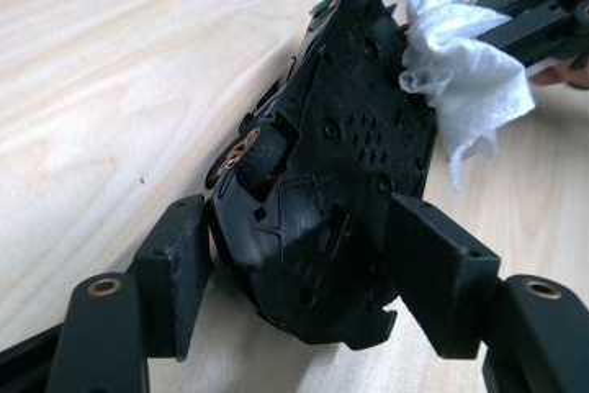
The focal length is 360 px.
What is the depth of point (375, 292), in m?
0.093
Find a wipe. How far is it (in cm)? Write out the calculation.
Location: (470, 77)
Edge pixels: (425, 97), (524, 68)
Size in the image = sqrt((524 - 425)**2 + (97 - 68)**2) = 103 px
Physical size ~ 3.2 cm
Distance = focal length * physical size / size in the image = 360 * 3.2 / 103 = 11.2 cm
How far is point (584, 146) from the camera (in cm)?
23.5
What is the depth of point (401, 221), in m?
0.086
